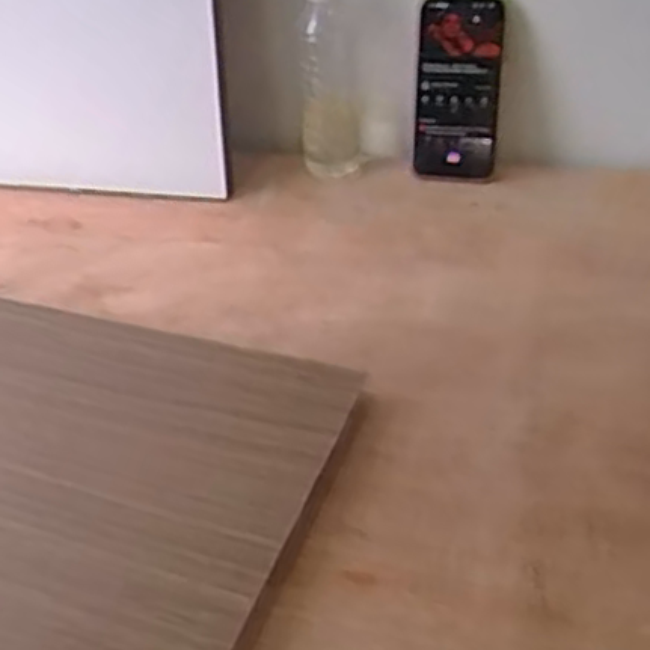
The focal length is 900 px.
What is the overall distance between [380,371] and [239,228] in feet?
0.788

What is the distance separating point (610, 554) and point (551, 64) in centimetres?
49.1

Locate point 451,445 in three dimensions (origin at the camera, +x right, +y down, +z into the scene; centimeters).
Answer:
(7.8, 7.4, 57.1)

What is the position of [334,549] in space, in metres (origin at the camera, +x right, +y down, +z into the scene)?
(0.004, 0.125, 0.516)

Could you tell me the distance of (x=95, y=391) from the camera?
0.602 m

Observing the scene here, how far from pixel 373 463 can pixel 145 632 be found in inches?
6.90

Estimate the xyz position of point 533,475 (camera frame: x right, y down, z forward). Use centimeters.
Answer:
(12.2, 8.8, 54.8)

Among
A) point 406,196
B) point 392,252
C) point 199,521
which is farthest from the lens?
point 406,196

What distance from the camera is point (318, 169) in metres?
0.878

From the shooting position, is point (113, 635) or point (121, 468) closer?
point (113, 635)

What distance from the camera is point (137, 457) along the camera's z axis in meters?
0.554

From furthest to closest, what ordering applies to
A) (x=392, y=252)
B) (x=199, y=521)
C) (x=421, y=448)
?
(x=392, y=252) → (x=421, y=448) → (x=199, y=521)

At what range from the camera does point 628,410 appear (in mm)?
589

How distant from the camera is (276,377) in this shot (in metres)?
0.595

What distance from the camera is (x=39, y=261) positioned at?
77.4 cm

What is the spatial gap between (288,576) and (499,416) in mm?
172

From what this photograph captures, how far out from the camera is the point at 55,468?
55.2 centimetres

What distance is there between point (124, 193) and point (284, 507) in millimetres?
455

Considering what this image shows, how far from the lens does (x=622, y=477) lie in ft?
1.787

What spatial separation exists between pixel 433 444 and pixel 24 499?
25.1cm

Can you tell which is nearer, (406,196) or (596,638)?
(596,638)

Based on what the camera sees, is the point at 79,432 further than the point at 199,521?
Yes

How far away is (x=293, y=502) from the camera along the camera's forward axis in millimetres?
515
